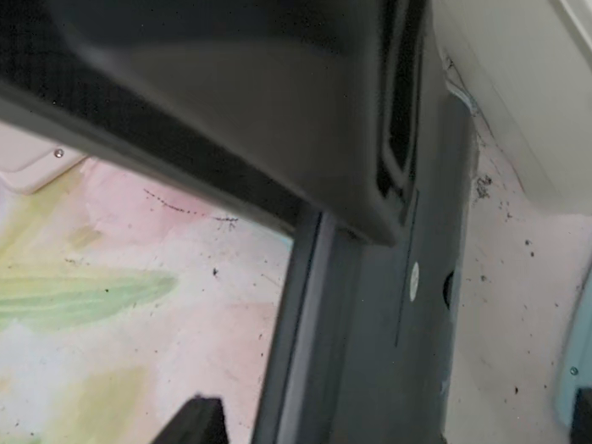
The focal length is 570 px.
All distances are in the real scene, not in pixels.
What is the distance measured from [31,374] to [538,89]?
0.248 metres

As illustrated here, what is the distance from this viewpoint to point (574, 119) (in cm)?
22.6

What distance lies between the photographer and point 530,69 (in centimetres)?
23.6

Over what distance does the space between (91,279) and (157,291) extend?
0.029 meters

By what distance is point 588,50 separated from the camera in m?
0.192

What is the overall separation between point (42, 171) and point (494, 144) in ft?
0.766

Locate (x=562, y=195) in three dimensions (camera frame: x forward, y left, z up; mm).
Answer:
(286, -142, 12)

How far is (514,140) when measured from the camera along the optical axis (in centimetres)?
28.9

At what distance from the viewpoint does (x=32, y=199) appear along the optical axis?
29.2 cm

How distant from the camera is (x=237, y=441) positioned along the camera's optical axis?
287 millimetres

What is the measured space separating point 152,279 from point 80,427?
0.060 metres

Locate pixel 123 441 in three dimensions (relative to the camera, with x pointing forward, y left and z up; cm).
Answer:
(28.1, 6.9, -8.3)

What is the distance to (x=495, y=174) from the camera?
32.2 centimetres

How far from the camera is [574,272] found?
0.319 metres

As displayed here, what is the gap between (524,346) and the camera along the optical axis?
12.14 inches

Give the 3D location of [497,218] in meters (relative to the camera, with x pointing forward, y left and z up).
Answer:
(0.318, -0.116, 0.002)
